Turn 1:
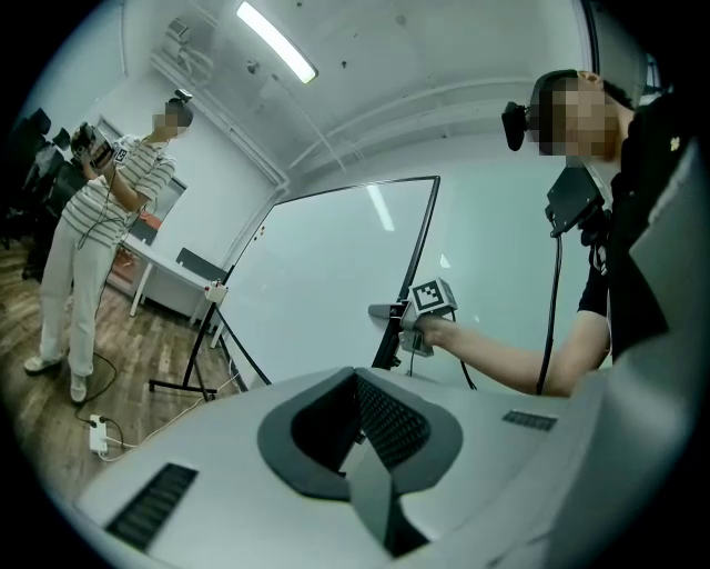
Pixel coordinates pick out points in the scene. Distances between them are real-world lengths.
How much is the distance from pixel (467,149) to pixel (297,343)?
About 2074 mm.
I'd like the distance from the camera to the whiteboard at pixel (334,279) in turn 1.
About 542 mm.
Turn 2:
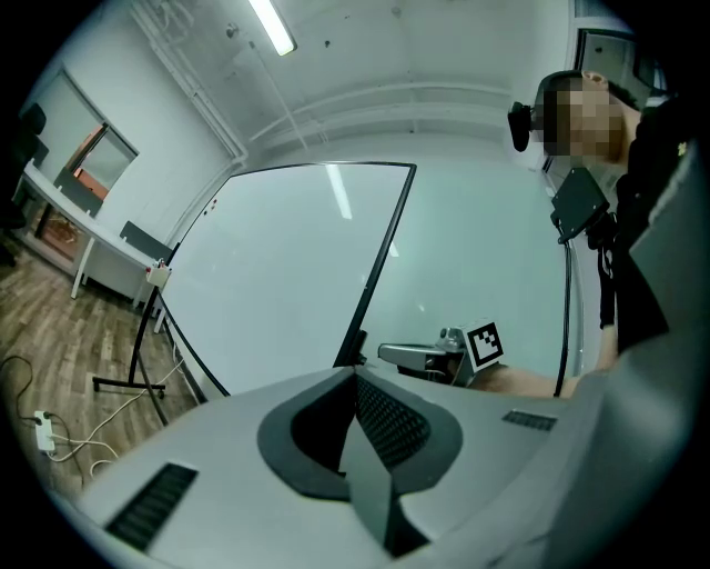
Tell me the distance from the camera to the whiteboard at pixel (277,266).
About 461 mm.
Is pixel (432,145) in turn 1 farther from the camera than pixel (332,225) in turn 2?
Yes.
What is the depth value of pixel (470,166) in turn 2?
About 917 mm.
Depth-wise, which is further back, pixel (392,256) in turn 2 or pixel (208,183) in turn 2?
Pixel (208,183) in turn 2.
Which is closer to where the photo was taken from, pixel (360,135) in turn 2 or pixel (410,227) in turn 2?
Pixel (410,227) in turn 2.
